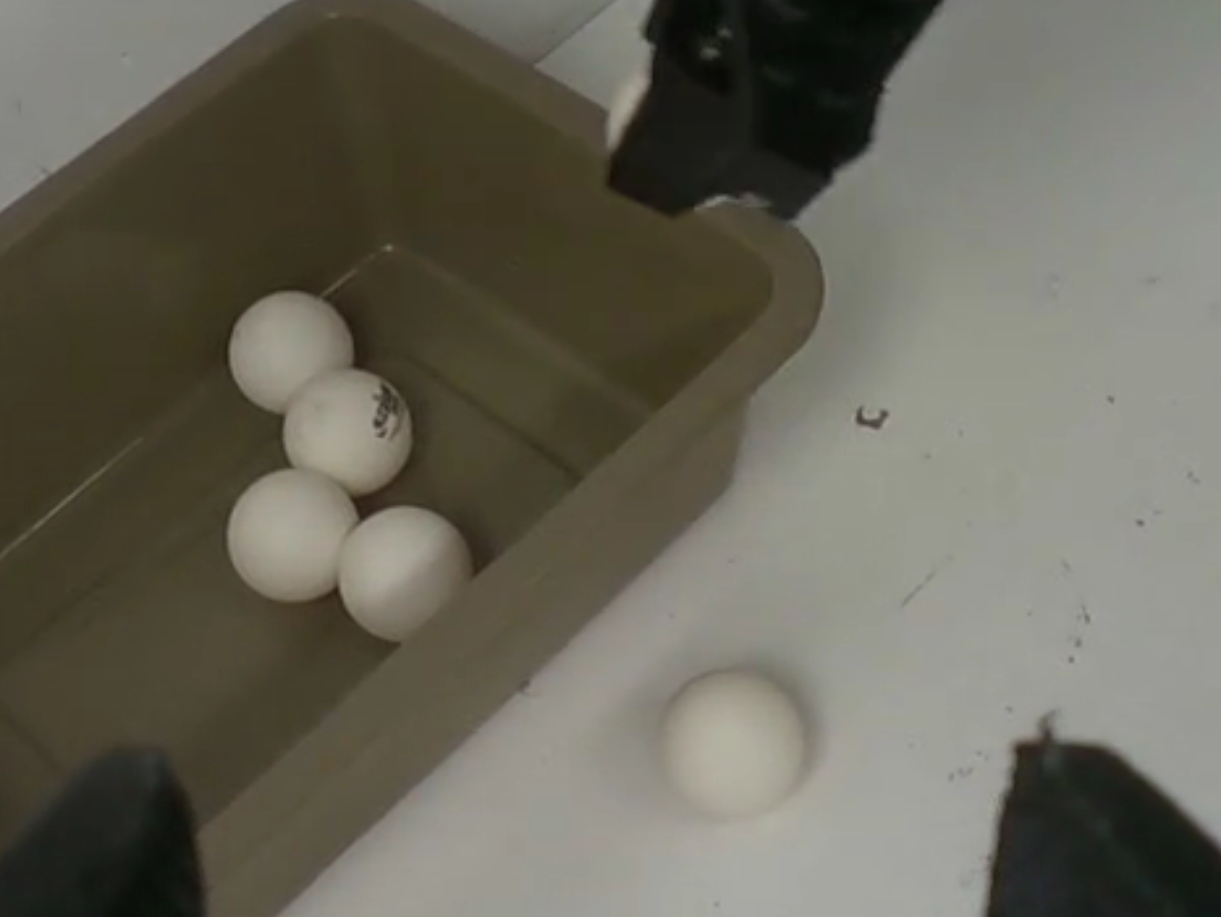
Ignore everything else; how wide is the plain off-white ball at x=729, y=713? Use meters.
I'd say 0.039 meters.
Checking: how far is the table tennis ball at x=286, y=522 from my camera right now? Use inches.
It's roughly 27.3 inches from the lens.
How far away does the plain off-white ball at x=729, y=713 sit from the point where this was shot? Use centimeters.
62.8 centimeters, roughly.
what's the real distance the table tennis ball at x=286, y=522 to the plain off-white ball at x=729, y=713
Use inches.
Somewhere around 5.8 inches.
